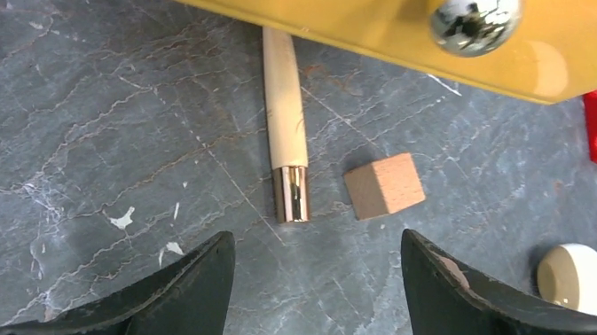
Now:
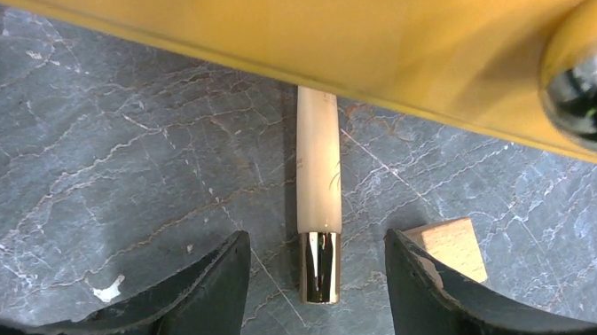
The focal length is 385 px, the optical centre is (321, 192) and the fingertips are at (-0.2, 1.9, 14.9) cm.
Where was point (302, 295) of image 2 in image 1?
[279, 219]
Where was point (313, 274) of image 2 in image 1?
[286, 201]
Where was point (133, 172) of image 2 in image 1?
[132, 123]
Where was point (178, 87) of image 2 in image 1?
[162, 52]
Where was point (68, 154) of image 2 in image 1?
[76, 109]
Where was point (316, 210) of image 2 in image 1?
[286, 149]
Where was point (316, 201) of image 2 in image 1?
[285, 142]
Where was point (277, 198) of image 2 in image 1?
[253, 143]
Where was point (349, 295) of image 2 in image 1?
[318, 221]
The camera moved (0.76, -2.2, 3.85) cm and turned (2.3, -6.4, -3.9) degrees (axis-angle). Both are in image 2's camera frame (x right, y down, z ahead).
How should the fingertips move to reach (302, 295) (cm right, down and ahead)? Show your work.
Same point in image 1: (279, 219)
Lens distortion: small
Without the rotation = (279, 219) rotated by (-2.3, 6.4, 3.9) degrees = (320, 233)
Parallax in y = 233 - 295 = -62 px
Pixels from centre = 233 - 192 = 41 px
Depth = (focal length * move down - pixels from centre * move ahead) / parallax = (385 * (-2.2) - 41 * 3.85) / (-62) = (-847 - 157.85) / (-62) = -1004.85 / (-62) = 16.2 cm
Right of the camera = (x - centre x) * depth / focal length = (302 - 321) * 16.2 / 385 = -0.8 cm
Down from the camera = (y - centre y) * depth / focal length = (295 - 192) * 16.2 / 385 = 4.3 cm
From the fingertips = (right, down, depth) - fingertips = (-0.8, 4.3, 16.2) - (-0.2, 1.9, 14.9) = (-0.6, 2.4, 1.3) cm
Is that point where the fingertips would close? no
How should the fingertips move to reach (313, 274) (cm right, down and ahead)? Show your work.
Same point in image 1: (286, 201)
Lens distortion: small
Without the rotation = (286, 201) rotated by (-2.3, 6.4, 3.9) degrees = (328, 215)
Parallax in y = 215 - 274 = -59 px
Pixels from centre = 215 - 192 = 23 px
Depth = (focal length * move down - pixels from centre * move ahead) / parallax = (385 * (-2.2) - 23 * 3.85) / (-59) = (-847 - 88.55) / (-59) = -935.55 / (-59) = 15.9 cm
Right of the camera = (x - centre x) * depth / focal length = (313 - 321) * 15.9 / 385 = -0.3 cm
Down from the camera = (y - centre y) * depth / focal length = (274 - 192) * 15.9 / 385 = 3.4 cm
From the fingertips = (right, down, depth) - fingertips = (-0.3, 3.4, 15.9) - (-0.2, 1.9, 14.9) = (-0.1, 1.5, 1.0) cm
Is that point where the fingertips would close? maybe
